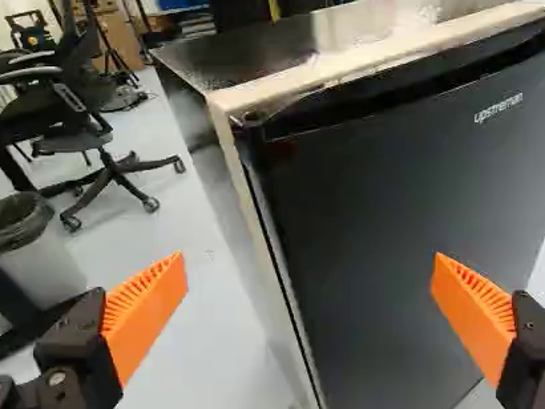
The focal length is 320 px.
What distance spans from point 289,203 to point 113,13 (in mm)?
4681

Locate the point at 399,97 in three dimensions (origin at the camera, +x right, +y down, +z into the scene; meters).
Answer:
(0.093, -0.078, 0.219)

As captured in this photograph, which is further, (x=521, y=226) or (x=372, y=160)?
(x=521, y=226)

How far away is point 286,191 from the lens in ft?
0.69

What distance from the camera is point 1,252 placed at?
975 millimetres

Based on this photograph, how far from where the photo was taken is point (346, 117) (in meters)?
0.21

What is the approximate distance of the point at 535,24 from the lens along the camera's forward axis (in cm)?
26.7

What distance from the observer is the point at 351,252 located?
0.873 ft

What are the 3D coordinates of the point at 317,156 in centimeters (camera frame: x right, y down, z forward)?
(3.0, -3.1, 20.6)

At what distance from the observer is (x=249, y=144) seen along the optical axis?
0.19 metres

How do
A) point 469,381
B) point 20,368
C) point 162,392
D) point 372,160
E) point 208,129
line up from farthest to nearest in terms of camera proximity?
point 20,368 > point 162,392 > point 469,381 > point 208,129 > point 372,160

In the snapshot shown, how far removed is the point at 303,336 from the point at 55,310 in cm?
102.3

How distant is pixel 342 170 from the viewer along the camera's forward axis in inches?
8.68

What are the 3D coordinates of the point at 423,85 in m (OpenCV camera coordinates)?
(0.116, -0.090, 0.226)

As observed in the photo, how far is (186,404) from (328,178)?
0.76 metres

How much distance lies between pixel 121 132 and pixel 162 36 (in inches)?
101.94

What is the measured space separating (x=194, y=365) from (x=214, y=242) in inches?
17.62

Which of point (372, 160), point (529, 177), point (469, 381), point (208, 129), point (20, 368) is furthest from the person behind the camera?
point (20, 368)

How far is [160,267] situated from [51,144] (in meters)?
1.30

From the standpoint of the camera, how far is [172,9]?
12.884ft

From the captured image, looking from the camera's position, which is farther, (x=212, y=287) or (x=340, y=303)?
(x=212, y=287)

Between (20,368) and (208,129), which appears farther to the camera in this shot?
(20,368)

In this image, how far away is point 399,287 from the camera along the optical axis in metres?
0.32
